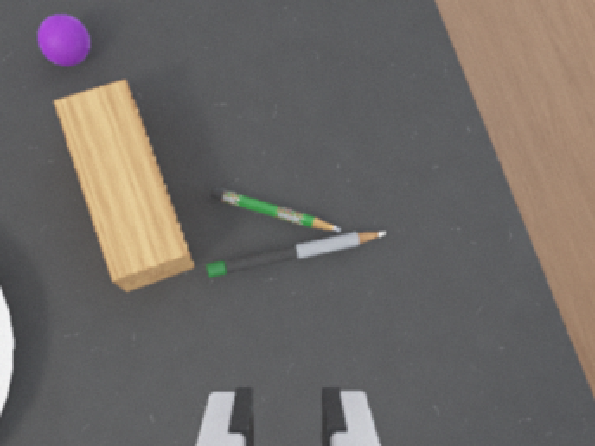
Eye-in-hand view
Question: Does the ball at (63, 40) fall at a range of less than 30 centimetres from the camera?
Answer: no

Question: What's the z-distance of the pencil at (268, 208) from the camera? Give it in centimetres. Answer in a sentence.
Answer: The pencil at (268, 208) appears at a camera distance of 44 centimetres.

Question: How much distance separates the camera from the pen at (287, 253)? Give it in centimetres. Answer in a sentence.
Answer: Relative to the camera, the pen at (287, 253) sits at a depth of 43 centimetres.

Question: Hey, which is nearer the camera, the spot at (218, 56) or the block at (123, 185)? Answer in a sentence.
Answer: Weighing the spot at (218, 56) against the block at (123, 185) for camera distance, the nearer is the block at (123, 185).

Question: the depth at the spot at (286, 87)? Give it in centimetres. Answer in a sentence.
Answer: The estimated depth of the spot at (286, 87) from the camera is 49 centimetres.

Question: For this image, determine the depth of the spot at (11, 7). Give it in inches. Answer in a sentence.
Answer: The spot at (11, 7) has a depth from the camera of 19 inches.

